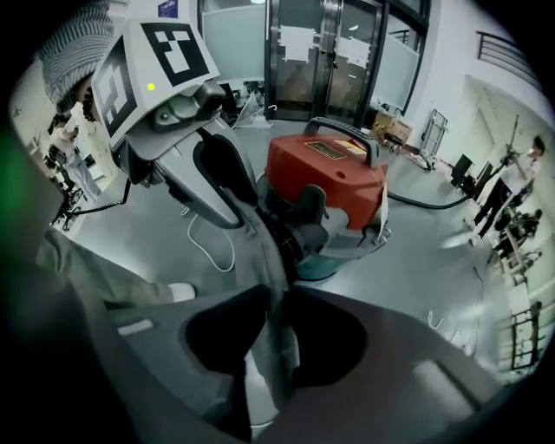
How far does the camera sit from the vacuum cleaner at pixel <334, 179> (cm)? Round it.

13 centimeters

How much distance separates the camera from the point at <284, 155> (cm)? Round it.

16 centimeters

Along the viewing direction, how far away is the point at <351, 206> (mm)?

154 millimeters

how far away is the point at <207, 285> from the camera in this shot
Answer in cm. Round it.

45 centimeters

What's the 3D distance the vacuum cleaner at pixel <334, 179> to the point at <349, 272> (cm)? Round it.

51 centimeters

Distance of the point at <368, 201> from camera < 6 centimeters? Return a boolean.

false

